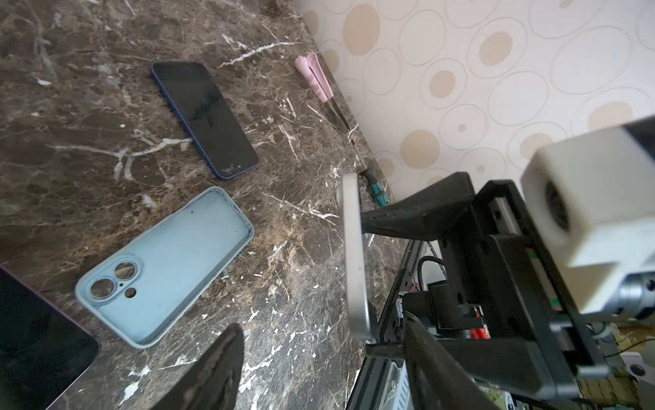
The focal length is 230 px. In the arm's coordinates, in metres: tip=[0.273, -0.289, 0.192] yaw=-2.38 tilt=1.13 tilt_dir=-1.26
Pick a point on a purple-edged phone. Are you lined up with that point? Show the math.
Purple-edged phone: at (58, 340)
Spot straight below the gripper: (185, 338)
Offset right in the picture: about -0.083 m
Offset up in the picture: about 0.000 m
Picture right, in the arm's axes = (cos(yaw), sin(yaw)) = (cos(-2.38), sin(-2.38)) = (-0.724, -0.690)
Picture up, in the arm's axes = (-sin(yaw), cos(yaw)) = (0.690, -0.724)
Move = offset right * picture right + offset up * picture up = -0.083 * (-0.724, -0.690) + 0.000 * (0.690, -0.724) = (0.060, 0.057) m
New position = tip + move = (0.273, -0.289) + (0.060, 0.057) = (0.333, -0.232) m
Distance to move = sqrt(0.060^2 + 0.057^2) = 0.083 m
Lined up (within 0.02 m)? 0.083 >= 0.02, so no
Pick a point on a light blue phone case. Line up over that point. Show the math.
Light blue phone case: at (180, 254)
Spot straight below the gripper: (185, 338)
Offset right in the picture: about -0.023 m
Offset up in the picture: about 0.070 m
Picture right, in the arm's axes = (cos(yaw), sin(yaw)) = (cos(-2.38), sin(-2.38)) = (-0.724, -0.690)
Picture up, in the arm's axes = (-sin(yaw), cos(yaw)) = (0.690, -0.724)
Move = offset right * picture right + offset up * picture up = -0.023 * (-0.724, -0.690) + 0.070 * (0.690, -0.724) = (0.065, -0.035) m
New position = tip + move = (0.273, -0.289) + (0.065, -0.035) = (0.338, -0.324) m
Distance to move = sqrt(0.065^2 + (-0.035)^2) = 0.074 m
Lined up before moving (within 0.02 m)? 0.074 >= 0.02, so no
